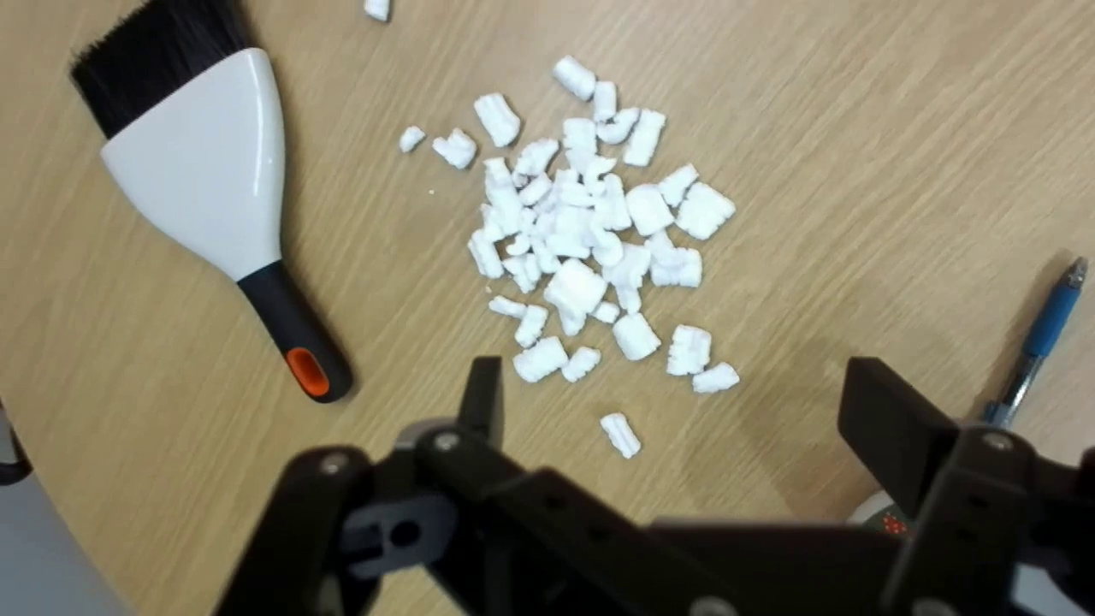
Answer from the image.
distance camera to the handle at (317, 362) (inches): 16.7
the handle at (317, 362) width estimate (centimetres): 3.3
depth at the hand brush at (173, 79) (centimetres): 40.8
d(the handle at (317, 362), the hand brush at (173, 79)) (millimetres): 205
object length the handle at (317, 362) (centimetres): 10.0
